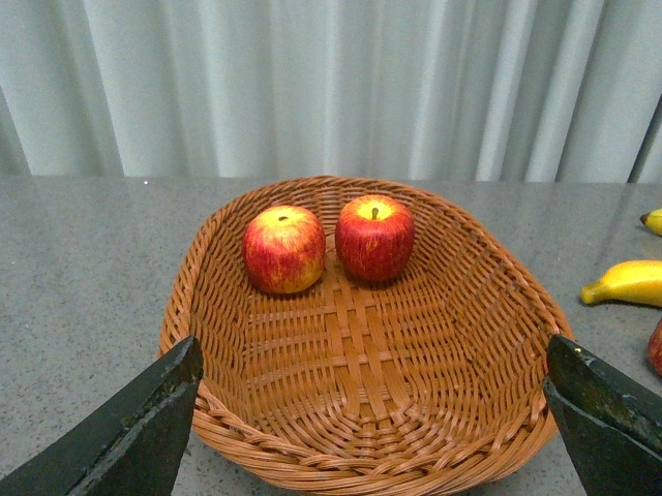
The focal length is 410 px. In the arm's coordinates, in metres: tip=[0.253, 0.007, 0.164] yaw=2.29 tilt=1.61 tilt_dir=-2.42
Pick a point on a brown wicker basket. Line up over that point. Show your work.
Brown wicker basket: pixel (348, 386)
Where the gripper would land: below the picture
Error right in the picture ≈ 0.006 m
Error up in the picture ≈ 0.116 m
Picture right, in the arm's axes = (cos(yaw), sin(yaw)) = (cos(2.29), sin(2.29)) = (-0.659, 0.752)
Picture up, in the arm's axes = (-sin(yaw), cos(yaw)) = (-0.752, -0.659)
Move = error right × picture right + error up × picture up = 0.006 × (-0.659, 0.752) + 0.116 × (-0.752, -0.659) = (-0.091, -0.072) m
New position = tip + move = (0.253, 0.007) + (-0.091, -0.072) = (0.162, -0.065) m
Length of the move = √((-0.091)² + (-0.072)²) = 0.116 m
Lined up before moving (within 0.02 m)? 0.116 ≥ 0.02, so no
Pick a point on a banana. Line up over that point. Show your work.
Banana: pixel (633, 281)
Where the gripper would land: below the picture
Error right in the picture ≈ 0.261 m
Error up in the picture ≈ 0.227 m
Picture right, in the arm's axes = (cos(yaw), sin(yaw)) = (cos(2.29), sin(2.29)) = (-0.659, 0.752)
Picture up, in the arm's axes = (-sin(yaw), cos(yaw)) = (-0.752, -0.659)
Move = error right × picture right + error up × picture up = 0.261 × (-0.659, 0.752) + 0.227 × (-0.752, -0.659) = (-0.343, 0.047) m
New position = tip + move = (0.253, 0.007) + (-0.343, 0.047) = (-0.090, 0.054) m
Length of the move = √((-0.343)² + 0.047²) = 0.346 m
Lined up before moving (within 0.02 m)? 0.346 ≥ 0.02, so no
